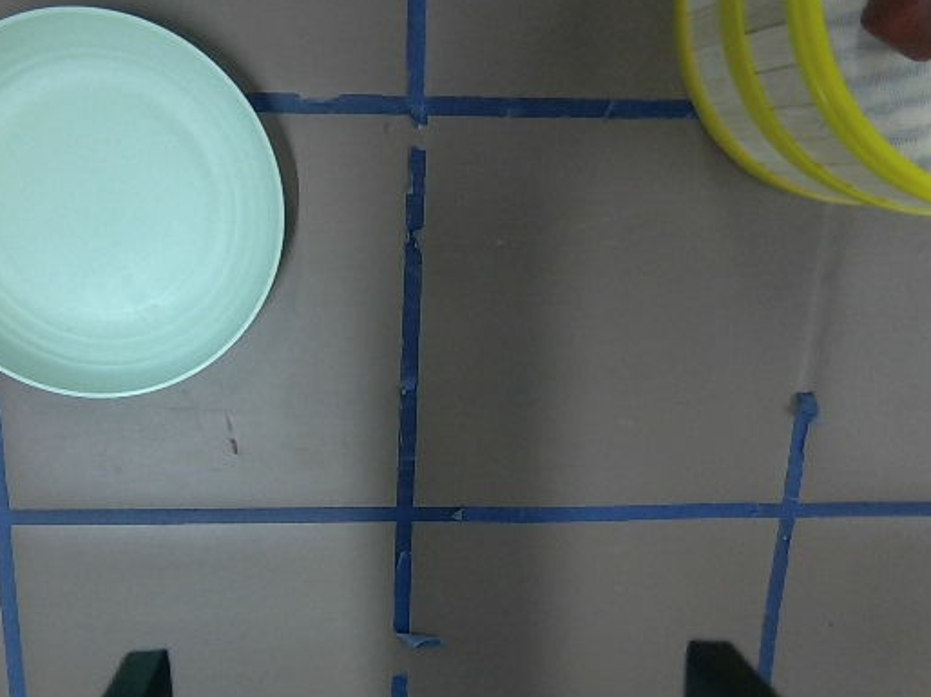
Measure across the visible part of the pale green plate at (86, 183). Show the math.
Real size ≈ 19.8 cm
Edge pixels: (87, 8), (87, 395)
Size in the image = 395 − 8 = 387 px
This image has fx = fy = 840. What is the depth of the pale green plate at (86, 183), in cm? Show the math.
Depth = focal length × real size / size in the image = 840 × 19.8 / 387 = 43.0 cm
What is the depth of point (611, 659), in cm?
54.6
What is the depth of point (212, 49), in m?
0.440
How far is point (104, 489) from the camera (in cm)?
49.9
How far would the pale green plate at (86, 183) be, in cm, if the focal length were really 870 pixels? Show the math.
Depth = focal length × real size / size in the image = 870 × 19.8 / 387 = 44.5 cm
